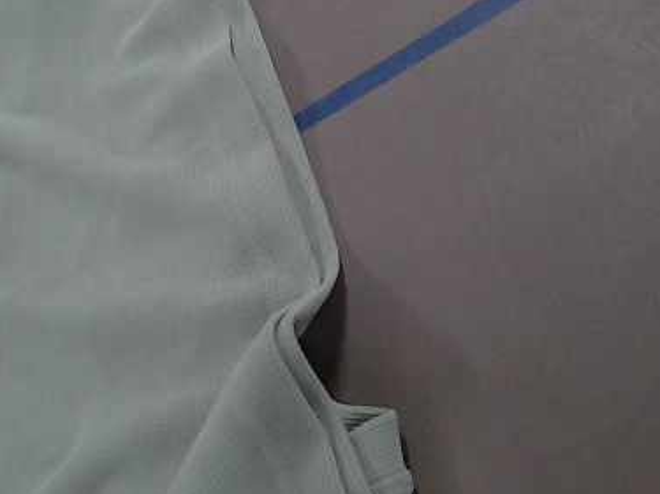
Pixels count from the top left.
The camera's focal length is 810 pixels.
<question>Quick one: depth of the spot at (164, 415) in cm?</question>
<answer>The depth is 30.6 cm.</answer>
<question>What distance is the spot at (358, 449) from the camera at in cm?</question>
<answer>The camera is 26.4 cm from the spot at (358, 449).</answer>
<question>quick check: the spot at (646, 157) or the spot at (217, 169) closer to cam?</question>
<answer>It looks like the spot at (646, 157) is nearer.</answer>
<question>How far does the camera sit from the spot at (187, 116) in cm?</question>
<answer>The spot at (187, 116) sits about 35.8 cm away.</answer>
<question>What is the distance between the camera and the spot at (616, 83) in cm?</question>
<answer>About 28.2 cm.</answer>
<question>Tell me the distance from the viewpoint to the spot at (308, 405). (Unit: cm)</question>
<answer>26.7 cm, roughly.</answer>
